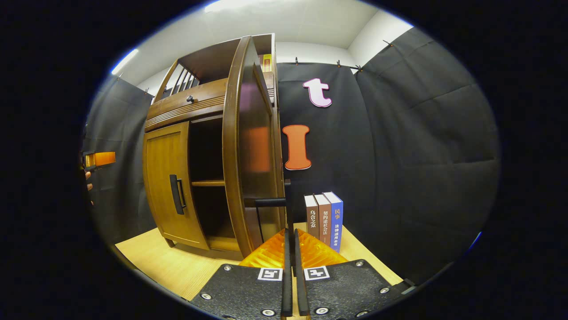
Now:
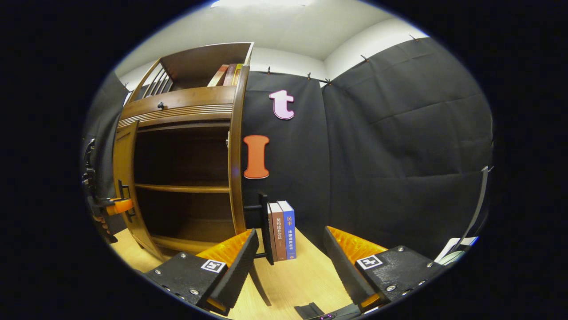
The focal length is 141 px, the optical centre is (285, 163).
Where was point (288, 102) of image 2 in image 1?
[323, 90]
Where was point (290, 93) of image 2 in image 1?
[323, 80]
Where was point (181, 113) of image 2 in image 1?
[213, 102]
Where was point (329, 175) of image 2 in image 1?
[374, 164]
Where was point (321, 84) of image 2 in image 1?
[353, 71]
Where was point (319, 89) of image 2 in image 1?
[352, 75]
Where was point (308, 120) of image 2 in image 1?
[347, 107]
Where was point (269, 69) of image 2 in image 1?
[296, 60]
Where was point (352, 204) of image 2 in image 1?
[398, 195]
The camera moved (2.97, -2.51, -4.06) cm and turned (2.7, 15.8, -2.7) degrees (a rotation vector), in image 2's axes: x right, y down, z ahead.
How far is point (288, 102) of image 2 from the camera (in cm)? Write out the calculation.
Same point in image 1: (323, 90)
Lens distortion: too large to triangulate
Estimated depth ≈ 101.5 cm
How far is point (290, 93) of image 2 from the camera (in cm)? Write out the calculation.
Same point in image 1: (323, 80)
Lens distortion: too large to triangulate
Estimated depth ≈ 102.4 cm
